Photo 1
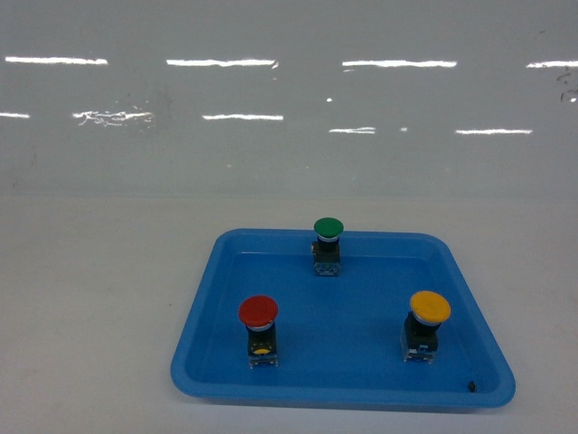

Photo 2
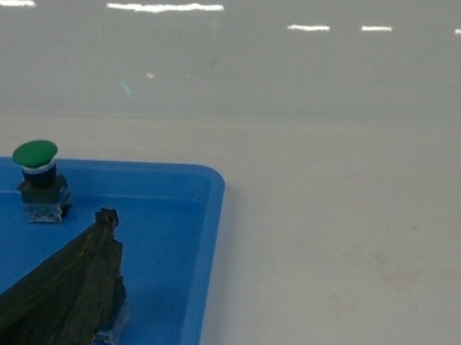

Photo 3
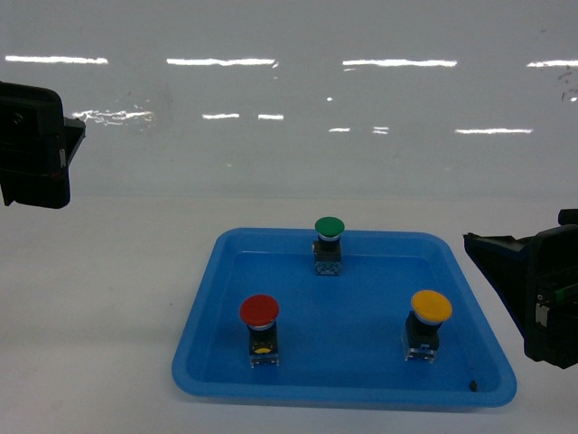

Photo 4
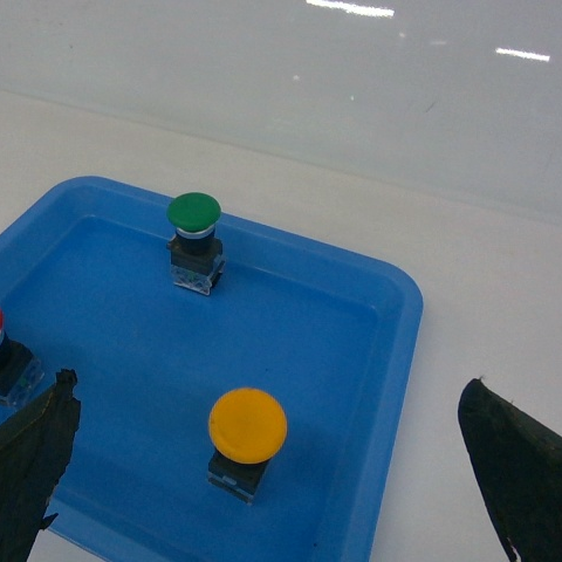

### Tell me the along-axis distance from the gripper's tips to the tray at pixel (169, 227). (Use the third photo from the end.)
0.300 metres

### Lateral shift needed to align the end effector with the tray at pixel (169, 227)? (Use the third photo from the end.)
Left: 0.122 metres

